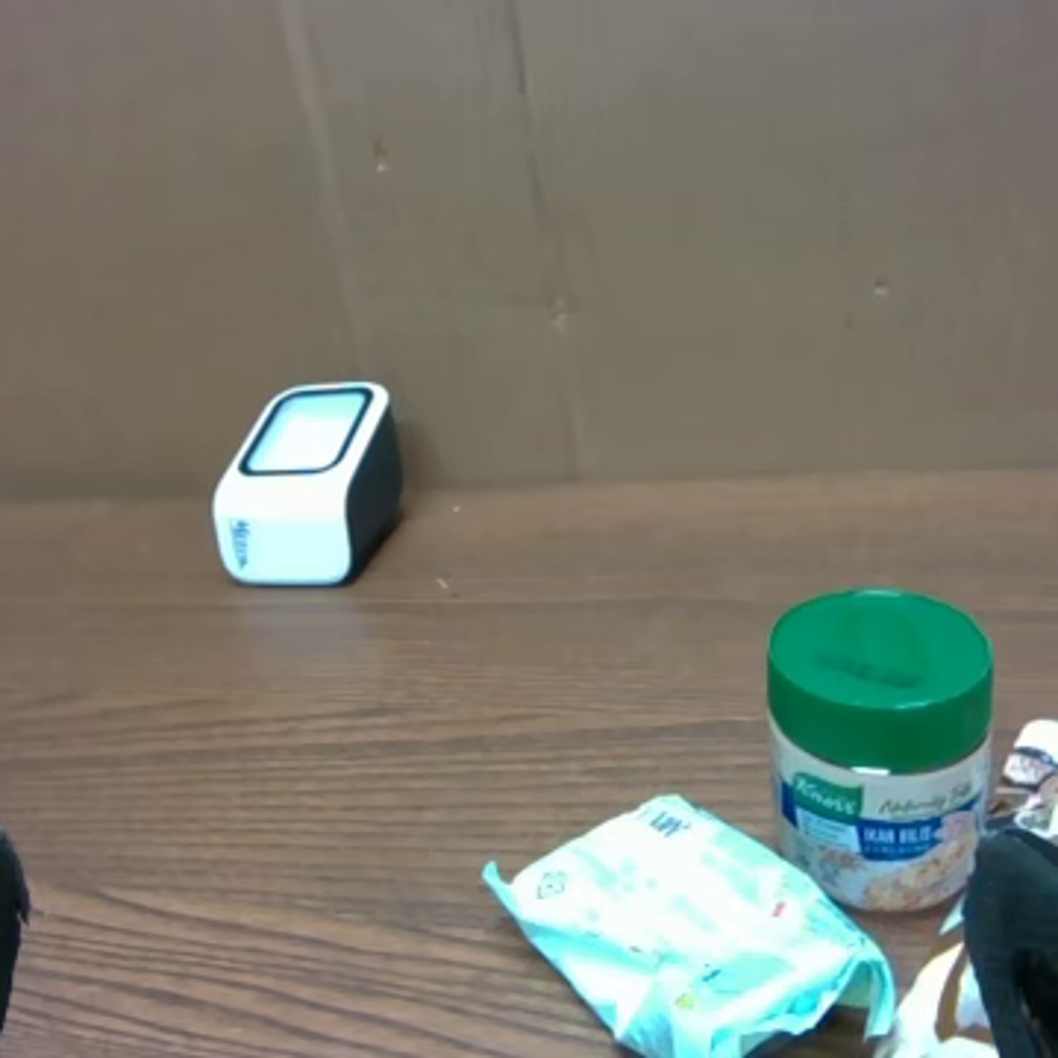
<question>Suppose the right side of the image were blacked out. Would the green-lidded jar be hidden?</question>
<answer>yes</answer>
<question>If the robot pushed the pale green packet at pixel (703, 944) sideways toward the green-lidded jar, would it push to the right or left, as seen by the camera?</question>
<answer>right</answer>
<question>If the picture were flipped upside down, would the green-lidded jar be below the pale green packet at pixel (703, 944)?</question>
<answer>yes</answer>
